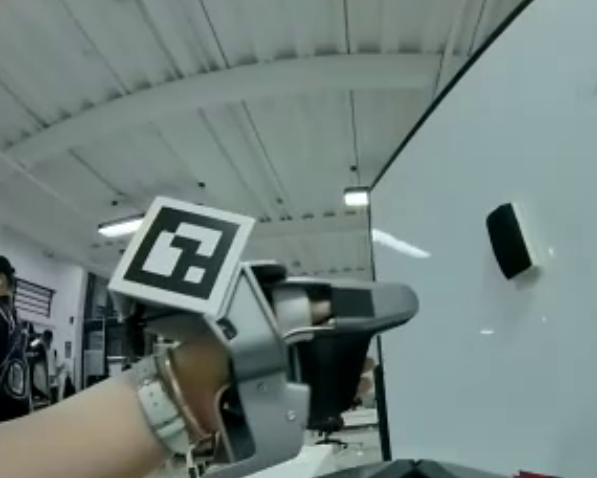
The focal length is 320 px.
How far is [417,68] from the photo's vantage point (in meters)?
1.623

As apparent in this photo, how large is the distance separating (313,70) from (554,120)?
5.327ft

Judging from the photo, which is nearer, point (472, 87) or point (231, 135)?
point (472, 87)

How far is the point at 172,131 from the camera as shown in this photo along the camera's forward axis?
2.339 m

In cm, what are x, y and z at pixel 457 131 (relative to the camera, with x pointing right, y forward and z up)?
(28.6, 56.2, 22.2)

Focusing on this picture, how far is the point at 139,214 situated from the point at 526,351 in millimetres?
3063

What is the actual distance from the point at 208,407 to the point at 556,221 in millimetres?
421

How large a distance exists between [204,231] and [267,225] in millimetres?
3354

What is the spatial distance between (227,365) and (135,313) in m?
0.077

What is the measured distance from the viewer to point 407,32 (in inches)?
61.39

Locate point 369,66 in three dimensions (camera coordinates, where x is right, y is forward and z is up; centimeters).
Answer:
(32.2, 168.8, 95.0)

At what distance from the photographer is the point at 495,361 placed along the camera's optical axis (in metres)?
0.384

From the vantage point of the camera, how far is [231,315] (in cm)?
16.8

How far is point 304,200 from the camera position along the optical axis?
3134 mm

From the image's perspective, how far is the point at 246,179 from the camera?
285.4 cm

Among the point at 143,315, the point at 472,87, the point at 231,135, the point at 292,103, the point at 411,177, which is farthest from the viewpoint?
the point at 231,135

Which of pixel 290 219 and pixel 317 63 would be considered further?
pixel 290 219

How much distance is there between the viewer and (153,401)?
0.176 metres

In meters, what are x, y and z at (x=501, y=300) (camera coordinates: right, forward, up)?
(0.293, 0.393, -0.082)

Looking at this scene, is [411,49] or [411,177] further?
[411,49]

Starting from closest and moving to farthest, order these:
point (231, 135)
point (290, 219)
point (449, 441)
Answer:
point (449, 441)
point (231, 135)
point (290, 219)

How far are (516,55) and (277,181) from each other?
251.7cm

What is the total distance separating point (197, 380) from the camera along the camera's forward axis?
7.04 inches
